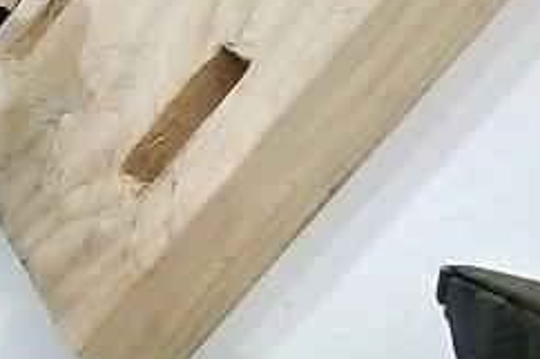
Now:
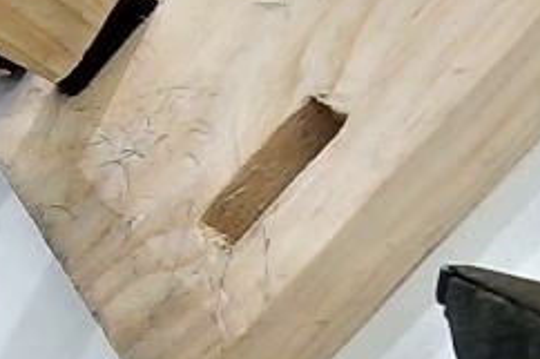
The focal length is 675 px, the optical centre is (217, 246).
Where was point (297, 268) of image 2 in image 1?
[200, 204]
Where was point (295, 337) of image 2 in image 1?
[205, 274]
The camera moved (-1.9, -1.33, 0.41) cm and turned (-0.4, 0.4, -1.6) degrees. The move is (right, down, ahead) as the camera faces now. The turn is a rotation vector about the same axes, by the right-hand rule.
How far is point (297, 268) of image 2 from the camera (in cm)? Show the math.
Same point in image 1: (200, 204)
Lens distortion: small
With the camera's turn undone = (200, 204) rotated by (0.4, -0.4, 1.6) degrees = (197, 199)
Parallax in x = 197 − 297 = -100 px
Pixels from centre = 197 − 217 = -20 px
Depth = (focal length × move right − pixels from centre × move ahead) / parallax = (675 × (-1.9) − (-20) × 0.41) / (-100) = (-1282.5 − (-8.2)) / (-100) = -1274.3 / (-100) = 12.7 cm
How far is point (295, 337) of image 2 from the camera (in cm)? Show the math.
Same point in image 1: (205, 274)
Lens distortion: small
With the camera's turn undone = (205, 274) rotated by (0.4, -0.4, 1.6) degrees = (200, 269)
Parallax in x = 200 − 295 = -95 px
Pixels from centre = 200 − 217 = -17 px
Depth = (focal length × move right − pixels from centre × move ahead) / parallax = (675 × (-1.9) − (-17) × 0.41) / (-95) = (-1282.5 − (-6.97)) / (-95) = -1275.53 / (-95) = 13.4 cm
